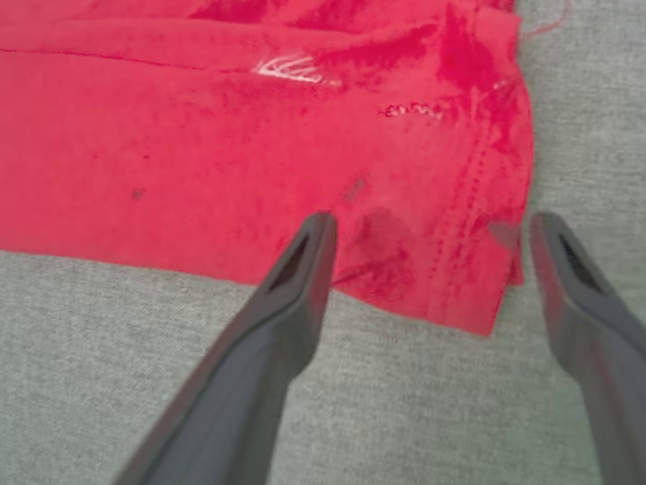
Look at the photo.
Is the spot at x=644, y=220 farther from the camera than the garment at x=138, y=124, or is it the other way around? garment at x=138, y=124
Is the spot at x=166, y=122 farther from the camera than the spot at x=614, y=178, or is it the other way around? spot at x=166, y=122
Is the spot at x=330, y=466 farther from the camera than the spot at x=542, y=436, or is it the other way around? spot at x=330, y=466
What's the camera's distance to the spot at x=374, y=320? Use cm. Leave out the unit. 14.5
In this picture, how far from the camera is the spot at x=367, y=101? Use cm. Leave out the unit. 14.2
